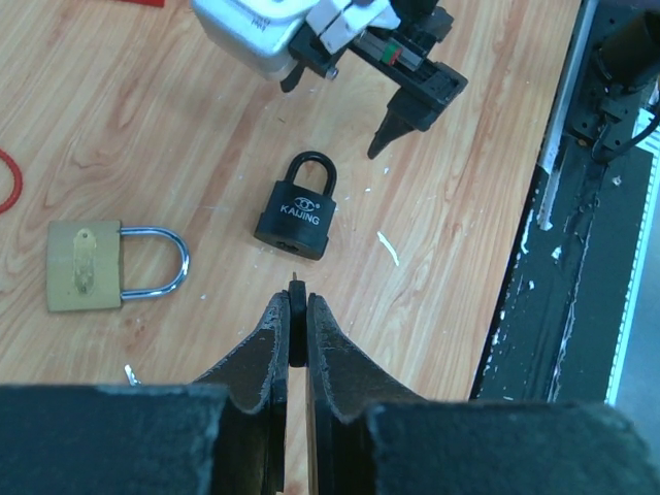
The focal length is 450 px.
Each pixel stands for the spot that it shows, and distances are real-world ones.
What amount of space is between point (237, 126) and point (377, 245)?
15.9 centimetres

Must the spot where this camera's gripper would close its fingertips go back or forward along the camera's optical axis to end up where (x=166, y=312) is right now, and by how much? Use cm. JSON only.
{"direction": "forward", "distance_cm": 18.7}

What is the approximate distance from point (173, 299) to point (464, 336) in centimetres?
24.7

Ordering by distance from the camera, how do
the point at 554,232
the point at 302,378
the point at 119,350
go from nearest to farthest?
the point at 302,378 < the point at 119,350 < the point at 554,232

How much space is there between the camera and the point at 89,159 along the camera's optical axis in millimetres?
344

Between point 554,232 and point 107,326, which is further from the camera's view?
point 554,232

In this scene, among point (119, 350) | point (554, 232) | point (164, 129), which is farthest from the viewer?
point (554, 232)

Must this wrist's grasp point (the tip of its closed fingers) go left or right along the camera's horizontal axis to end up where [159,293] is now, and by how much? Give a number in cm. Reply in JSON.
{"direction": "left", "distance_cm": 11.8}

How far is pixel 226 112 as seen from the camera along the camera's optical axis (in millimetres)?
381

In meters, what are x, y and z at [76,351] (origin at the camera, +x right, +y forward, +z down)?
(-0.186, 0.314, 0.076)

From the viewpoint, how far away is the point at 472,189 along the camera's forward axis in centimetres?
42.7

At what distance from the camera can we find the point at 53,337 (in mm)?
312

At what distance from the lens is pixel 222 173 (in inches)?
14.54

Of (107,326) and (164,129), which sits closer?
(107,326)

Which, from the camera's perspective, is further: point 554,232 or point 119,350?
point 554,232

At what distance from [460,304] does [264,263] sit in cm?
17.6

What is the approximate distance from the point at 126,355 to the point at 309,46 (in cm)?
26.5

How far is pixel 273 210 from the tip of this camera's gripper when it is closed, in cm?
20.8

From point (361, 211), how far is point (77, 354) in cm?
25.1

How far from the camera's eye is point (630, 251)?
17.86 inches

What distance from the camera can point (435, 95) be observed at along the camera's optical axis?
8.09 inches

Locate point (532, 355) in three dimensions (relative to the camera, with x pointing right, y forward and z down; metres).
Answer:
(0.180, 0.405, 0.096)

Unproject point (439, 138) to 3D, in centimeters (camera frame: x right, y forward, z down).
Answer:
(10.3, 42.9, -10.3)

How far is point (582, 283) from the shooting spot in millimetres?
433

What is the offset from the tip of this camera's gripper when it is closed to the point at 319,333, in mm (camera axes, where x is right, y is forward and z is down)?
(8, -41, 2)

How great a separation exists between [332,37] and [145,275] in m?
0.253

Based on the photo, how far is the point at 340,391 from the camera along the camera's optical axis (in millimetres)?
74
